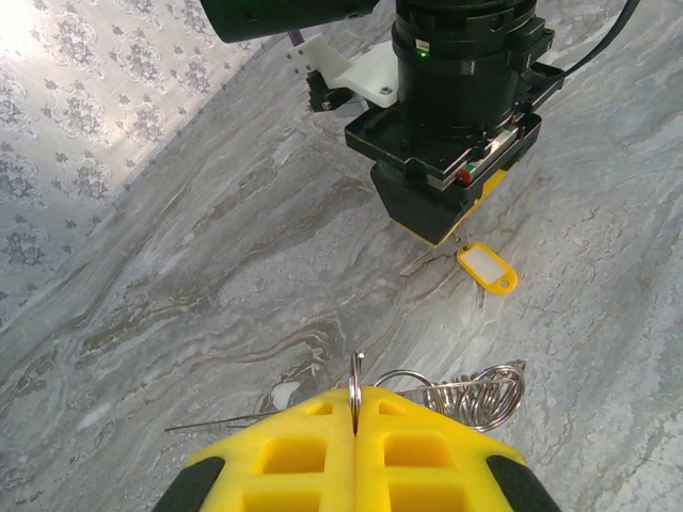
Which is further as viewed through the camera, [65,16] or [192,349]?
[65,16]

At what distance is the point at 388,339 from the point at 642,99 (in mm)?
266

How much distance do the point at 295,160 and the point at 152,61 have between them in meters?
0.316

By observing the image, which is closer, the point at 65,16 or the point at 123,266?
the point at 123,266

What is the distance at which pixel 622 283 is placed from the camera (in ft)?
0.784

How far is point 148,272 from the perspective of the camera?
0.437 m

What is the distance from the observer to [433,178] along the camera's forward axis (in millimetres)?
189

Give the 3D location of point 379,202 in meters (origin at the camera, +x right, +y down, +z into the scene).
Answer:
(0.028, -0.047, 0.362)

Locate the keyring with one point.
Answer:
[355, 373]

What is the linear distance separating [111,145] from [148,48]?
0.150 meters

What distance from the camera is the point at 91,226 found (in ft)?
1.857

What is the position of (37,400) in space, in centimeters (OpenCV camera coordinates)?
(-28.5, 13.3, 38.3)

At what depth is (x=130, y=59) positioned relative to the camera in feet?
1.876

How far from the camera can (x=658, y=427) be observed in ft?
0.634

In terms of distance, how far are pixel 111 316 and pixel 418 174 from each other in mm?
362

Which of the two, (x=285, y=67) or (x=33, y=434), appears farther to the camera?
(x=285, y=67)

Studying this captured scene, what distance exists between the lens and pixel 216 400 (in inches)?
11.93

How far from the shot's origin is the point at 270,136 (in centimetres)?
50.9
